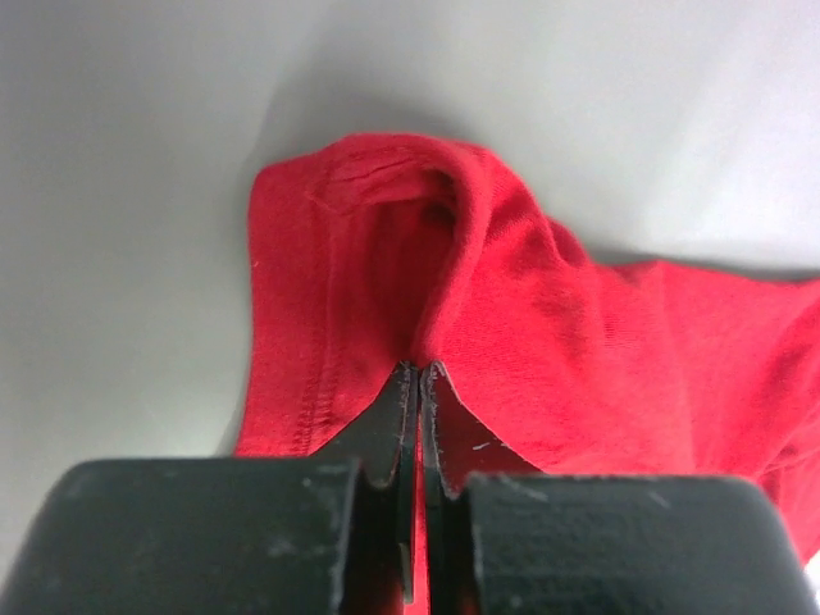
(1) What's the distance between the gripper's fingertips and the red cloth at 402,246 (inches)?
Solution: Close to 1.5 in.
